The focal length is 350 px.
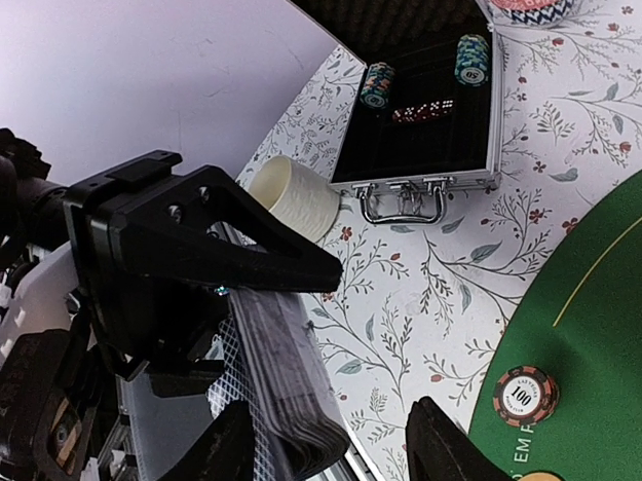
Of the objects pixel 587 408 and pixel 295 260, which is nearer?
pixel 295 260

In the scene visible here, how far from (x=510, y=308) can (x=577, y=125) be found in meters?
0.19

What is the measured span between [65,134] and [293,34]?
0.51 metres

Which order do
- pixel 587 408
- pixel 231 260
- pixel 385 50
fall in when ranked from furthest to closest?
pixel 385 50 > pixel 587 408 > pixel 231 260

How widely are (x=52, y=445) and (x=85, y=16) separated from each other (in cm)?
69.0

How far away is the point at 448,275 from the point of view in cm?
30.9

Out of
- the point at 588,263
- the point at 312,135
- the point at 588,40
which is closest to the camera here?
the point at 588,263

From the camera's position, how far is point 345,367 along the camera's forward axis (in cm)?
34.8

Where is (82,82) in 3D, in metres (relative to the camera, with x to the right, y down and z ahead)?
(-0.451, -0.295, 0.509)

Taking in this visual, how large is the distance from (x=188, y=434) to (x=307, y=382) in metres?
0.55

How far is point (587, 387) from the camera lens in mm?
188

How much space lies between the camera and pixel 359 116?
441 mm

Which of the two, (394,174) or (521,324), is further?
(394,174)

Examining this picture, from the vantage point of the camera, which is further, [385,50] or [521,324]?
[385,50]

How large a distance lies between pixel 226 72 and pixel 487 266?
0.60m

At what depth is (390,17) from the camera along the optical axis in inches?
14.52

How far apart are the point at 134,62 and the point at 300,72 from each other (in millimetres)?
348

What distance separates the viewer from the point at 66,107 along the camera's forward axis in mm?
516

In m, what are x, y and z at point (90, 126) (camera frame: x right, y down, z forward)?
(-0.451, -0.220, 0.560)

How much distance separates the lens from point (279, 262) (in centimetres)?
12.1

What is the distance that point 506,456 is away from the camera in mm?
208

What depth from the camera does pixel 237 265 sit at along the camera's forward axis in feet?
0.37

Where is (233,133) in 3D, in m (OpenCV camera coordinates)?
(-0.186, -0.228, 0.708)
